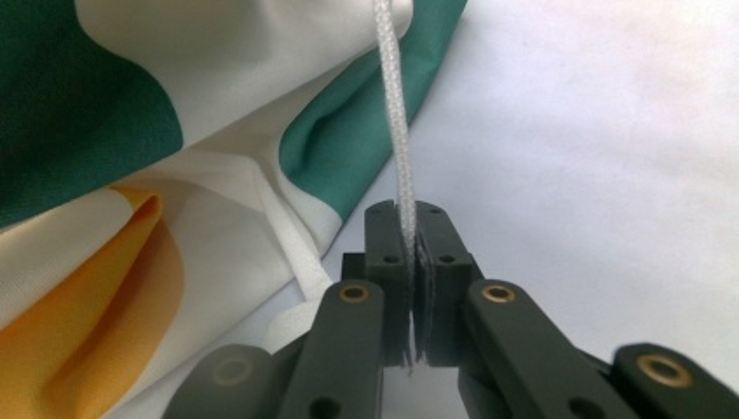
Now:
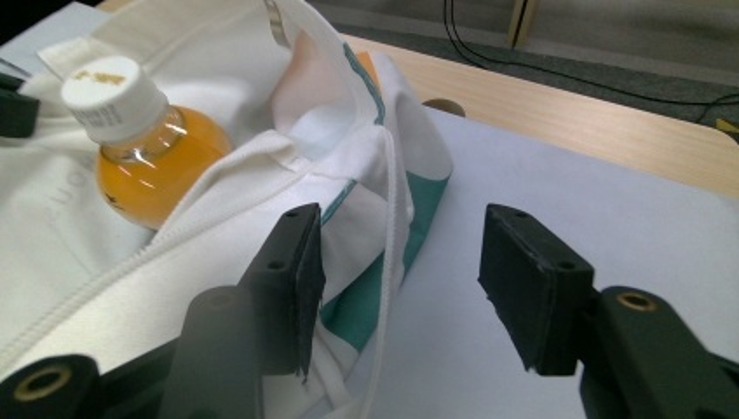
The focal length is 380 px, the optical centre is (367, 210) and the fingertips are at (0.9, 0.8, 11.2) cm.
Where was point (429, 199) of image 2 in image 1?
[442, 13]
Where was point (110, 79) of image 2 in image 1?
out of view
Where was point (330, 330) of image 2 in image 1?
[298, 184]
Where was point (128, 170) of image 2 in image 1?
out of view
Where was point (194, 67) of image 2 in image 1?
out of view
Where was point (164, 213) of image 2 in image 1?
out of view
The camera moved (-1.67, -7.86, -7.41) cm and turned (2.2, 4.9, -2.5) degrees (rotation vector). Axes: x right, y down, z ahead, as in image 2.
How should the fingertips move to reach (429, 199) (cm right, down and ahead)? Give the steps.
Same point in image 1: (442, 13)
Lens distortion: small
Corrected for the turn = (442, 13) rotated by (-2.2, -4.9, 2.5) degrees = (416, 36)
Shift in y = 36 − 199 = -163 px
Pixels from centre = 36 − 210 = -174 px
Depth = (focal length × move down − pixels from centre × move ahead) / shift = (380 × (-7.86) − (-174) × (-7.41)) / (-163) = (-2986.8 − 1289.34) / (-163) = -4276.14 / (-163) = 26.2 cm
Right of the camera = (x − centre x) × depth / focal length = (429 − 367) × 26.2 / 380 = 4.3 cm
Down from the camera = (y − centre y) × depth / focal length = (199 − 210) × 26.2 / 380 = -0.8 cm
Offset = (right, down, depth) − fingertips = (4.3, -0.8, 26.2) − (0.9, 0.8, 11.2) = (3.4, -1.6, 15.0) cm
Would closing now pinch that exact spot? no
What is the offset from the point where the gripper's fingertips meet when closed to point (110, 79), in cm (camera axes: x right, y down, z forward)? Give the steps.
Same point in image 1: out of view, so can't triangulate
Depth ≈ 14.1 cm
Right of the camera ≈ -9.7 cm
Down from the camera ≈ -4.9 cm
Offset = (right, down, depth) − fingertips = (-9.7, -4.9, 14.1) − (0.9, 0.8, 11.2) = (-10.6, -5.7, 2.9) cm
Would closing now pinch that exact spot? no
